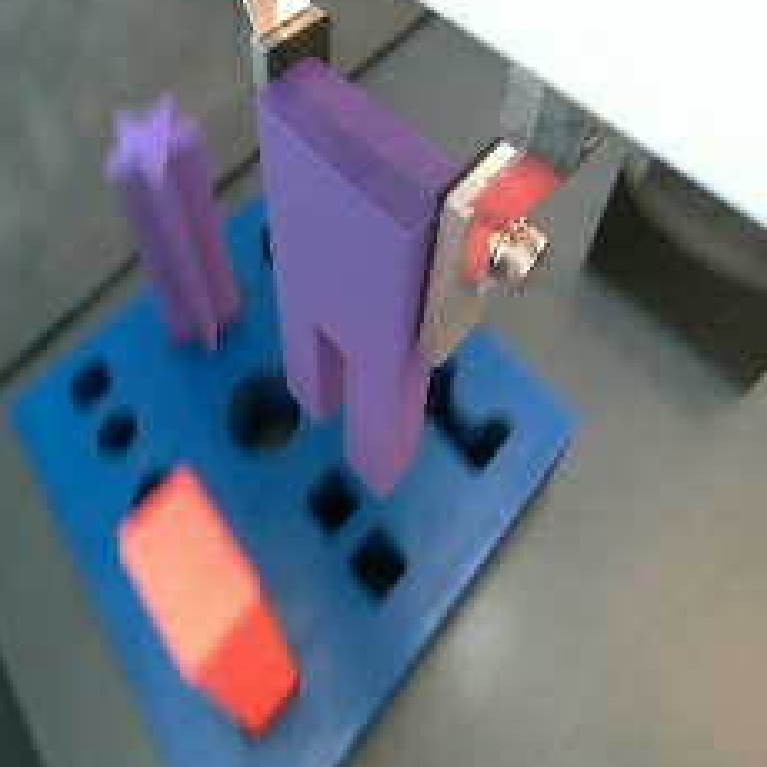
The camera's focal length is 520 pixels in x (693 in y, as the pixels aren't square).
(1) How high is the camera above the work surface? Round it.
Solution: Approximately 30 centimetres
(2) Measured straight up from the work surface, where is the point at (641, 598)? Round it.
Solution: Approximately 0 centimetres
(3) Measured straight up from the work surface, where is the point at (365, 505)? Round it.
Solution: Approximately 5 centimetres
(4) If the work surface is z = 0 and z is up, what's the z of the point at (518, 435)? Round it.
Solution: Approximately 5 centimetres
